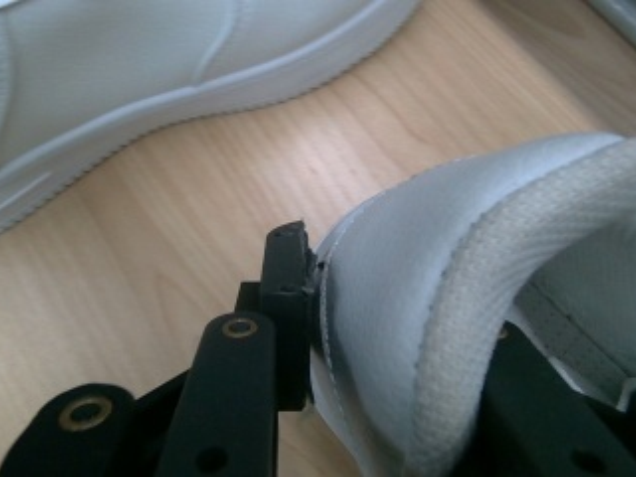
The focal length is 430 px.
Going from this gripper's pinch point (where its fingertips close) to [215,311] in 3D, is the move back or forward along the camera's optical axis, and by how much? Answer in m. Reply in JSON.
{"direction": "forward", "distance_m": 0.065}

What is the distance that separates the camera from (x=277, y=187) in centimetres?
19.0

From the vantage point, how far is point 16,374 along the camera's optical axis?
17.2 cm

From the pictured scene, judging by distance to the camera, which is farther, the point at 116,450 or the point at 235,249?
the point at 235,249

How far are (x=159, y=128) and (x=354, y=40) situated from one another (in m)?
0.10

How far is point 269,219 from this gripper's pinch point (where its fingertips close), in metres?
0.08

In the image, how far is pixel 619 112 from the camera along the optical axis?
0.649ft

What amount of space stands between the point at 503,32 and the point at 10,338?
261mm

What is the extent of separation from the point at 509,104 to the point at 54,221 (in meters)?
0.21

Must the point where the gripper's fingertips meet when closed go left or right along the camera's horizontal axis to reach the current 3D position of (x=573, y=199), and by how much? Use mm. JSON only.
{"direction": "right", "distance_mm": 35}

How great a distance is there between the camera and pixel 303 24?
6.41 inches

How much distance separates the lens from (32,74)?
127mm

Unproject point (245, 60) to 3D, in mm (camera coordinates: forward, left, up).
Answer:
(165, 28, 68)

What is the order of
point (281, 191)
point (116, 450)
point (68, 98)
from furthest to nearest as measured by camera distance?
1. point (281, 191)
2. point (68, 98)
3. point (116, 450)

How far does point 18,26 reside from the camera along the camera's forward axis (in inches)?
4.53

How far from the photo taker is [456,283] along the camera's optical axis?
6.5 centimetres

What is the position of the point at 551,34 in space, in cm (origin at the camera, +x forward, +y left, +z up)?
(20.8, -11.1, 9.7)

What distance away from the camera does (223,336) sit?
71 mm

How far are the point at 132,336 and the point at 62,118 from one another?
0.290 ft

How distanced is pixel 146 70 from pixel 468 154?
13.6 cm

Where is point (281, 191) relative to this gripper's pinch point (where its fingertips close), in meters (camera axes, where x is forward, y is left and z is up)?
(0.077, 0.021, 0.027)

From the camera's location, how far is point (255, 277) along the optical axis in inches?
7.12

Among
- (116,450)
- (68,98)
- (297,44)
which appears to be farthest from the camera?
(297,44)

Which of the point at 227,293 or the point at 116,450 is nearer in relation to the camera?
the point at 116,450

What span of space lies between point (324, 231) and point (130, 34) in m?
0.10

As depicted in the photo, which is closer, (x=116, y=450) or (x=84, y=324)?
(x=116, y=450)

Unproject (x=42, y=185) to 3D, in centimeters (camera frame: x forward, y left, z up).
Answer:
(17.6, 11.5, 2.2)
